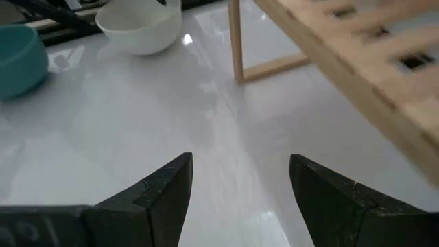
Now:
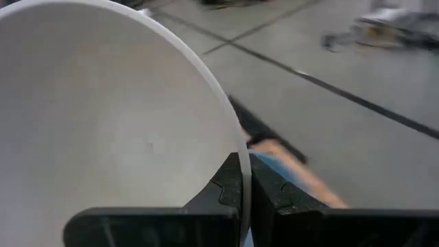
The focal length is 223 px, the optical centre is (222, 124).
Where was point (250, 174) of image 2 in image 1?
on the gripper
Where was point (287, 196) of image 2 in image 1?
on the gripper
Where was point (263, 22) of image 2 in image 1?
out of view
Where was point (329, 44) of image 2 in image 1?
out of view
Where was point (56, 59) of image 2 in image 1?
out of view
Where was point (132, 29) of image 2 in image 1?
out of view
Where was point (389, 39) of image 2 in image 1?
out of view
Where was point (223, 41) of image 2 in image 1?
out of view
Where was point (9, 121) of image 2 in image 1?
out of view
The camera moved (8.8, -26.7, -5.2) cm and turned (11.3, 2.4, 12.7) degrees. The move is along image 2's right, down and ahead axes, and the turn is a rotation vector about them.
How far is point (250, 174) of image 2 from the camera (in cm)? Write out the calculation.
Same point in image 1: it moves with the camera, so can't triangulate
Depth by eye ≈ 8.5 cm
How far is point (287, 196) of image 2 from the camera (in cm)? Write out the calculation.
Same point in image 1: it moves with the camera, so can't triangulate
Depth by eye ≈ 6.4 cm
